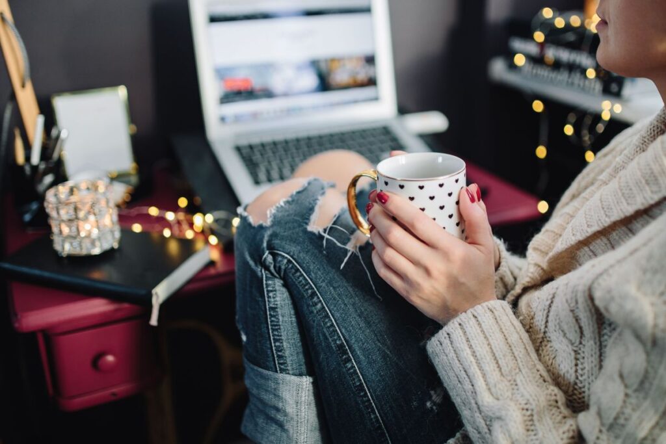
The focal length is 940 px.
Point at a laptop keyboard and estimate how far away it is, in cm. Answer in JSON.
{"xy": [310, 145], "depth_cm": 155.3}
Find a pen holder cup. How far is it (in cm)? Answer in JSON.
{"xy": [34, 188], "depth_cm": 139.3}
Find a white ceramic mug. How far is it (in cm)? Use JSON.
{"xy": [419, 187], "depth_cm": 101.2}
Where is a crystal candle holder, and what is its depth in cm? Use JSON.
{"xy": [82, 218], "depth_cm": 127.1}
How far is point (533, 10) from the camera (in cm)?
181.3
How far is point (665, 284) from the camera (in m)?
0.899
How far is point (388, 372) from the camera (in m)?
1.076
